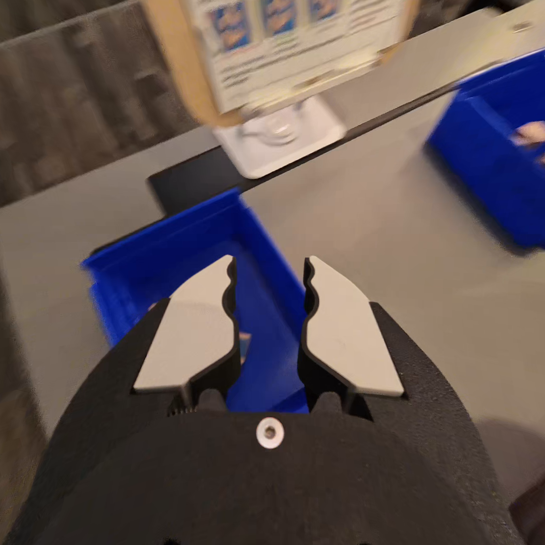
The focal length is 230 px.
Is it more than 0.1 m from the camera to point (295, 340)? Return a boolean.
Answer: True
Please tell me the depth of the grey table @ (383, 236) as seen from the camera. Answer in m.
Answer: It's about 0.397 m away.
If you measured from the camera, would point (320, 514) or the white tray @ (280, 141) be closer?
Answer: That would be point (320, 514).
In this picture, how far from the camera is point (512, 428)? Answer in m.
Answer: Its depth is about 0.313 m.
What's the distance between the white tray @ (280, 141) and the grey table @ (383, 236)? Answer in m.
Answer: Estimated: 0.265 m.
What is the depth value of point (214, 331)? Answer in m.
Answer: 0.078 m or so.
